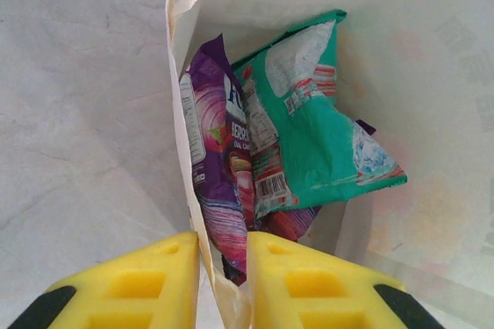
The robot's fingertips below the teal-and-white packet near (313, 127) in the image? Yes
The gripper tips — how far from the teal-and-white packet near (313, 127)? Approximately 15.7 centimeters
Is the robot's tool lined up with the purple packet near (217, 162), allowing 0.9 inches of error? No
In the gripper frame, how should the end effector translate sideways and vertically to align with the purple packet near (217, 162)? Left by 0.3 centimeters, down by 4.6 centimeters
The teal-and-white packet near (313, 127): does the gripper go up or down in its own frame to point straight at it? Down
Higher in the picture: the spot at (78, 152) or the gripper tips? The spot at (78, 152)
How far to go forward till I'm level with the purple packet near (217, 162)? Approximately 11.4 centimeters
